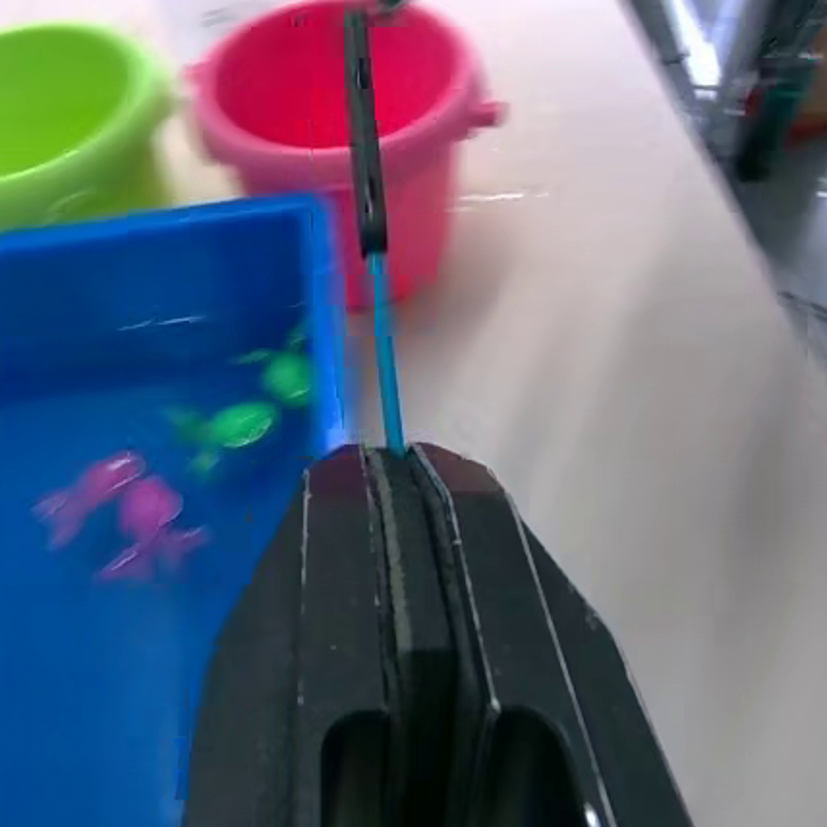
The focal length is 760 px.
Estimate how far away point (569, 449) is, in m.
0.313
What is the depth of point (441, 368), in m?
0.341
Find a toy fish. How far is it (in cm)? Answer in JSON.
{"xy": [68, 507], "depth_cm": 28.7}
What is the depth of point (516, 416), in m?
0.324
